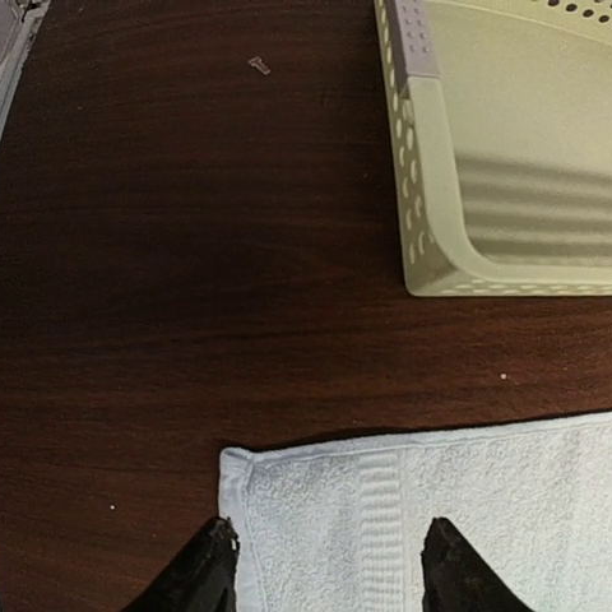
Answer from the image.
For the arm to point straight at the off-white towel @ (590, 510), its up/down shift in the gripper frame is 85 millimetres down.
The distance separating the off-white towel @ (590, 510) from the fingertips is 180 millimetres.
